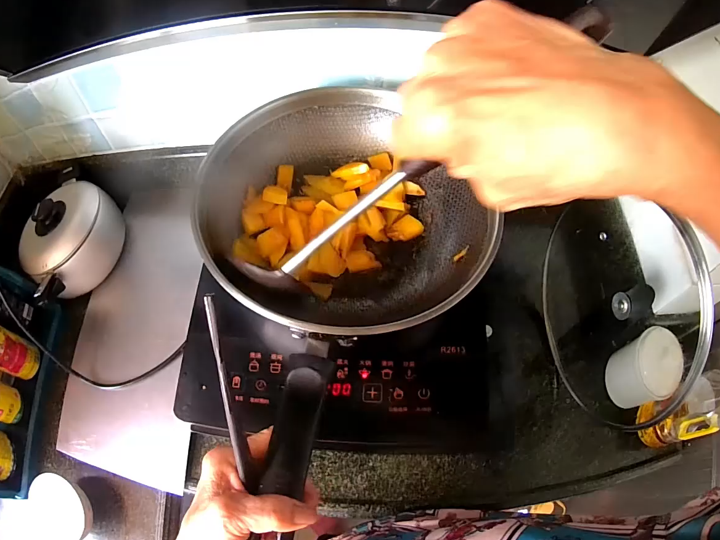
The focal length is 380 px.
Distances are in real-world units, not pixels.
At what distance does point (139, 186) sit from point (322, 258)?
46.6cm

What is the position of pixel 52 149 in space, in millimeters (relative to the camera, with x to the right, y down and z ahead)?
(-619, -243, 553)

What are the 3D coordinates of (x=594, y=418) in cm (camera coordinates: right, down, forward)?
(37.9, 23.5, 48.3)

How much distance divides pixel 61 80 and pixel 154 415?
56.9 centimetres

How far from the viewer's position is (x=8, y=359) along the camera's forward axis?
38.7cm

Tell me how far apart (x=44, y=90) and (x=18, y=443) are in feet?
2.029

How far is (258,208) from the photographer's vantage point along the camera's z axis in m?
0.418

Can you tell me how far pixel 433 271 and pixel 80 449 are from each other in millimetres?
581

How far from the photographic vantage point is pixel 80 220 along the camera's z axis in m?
0.486

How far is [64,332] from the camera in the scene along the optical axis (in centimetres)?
50.2

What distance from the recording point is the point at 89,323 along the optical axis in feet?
1.686

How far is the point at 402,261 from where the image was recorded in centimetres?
42.1

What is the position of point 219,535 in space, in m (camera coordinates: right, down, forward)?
(-0.077, 0.162, 0.175)

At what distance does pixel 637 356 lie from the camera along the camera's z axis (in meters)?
0.432

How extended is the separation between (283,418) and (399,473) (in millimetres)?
301

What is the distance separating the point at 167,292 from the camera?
1.857ft

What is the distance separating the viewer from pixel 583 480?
432 millimetres

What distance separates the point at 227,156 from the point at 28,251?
0.431m
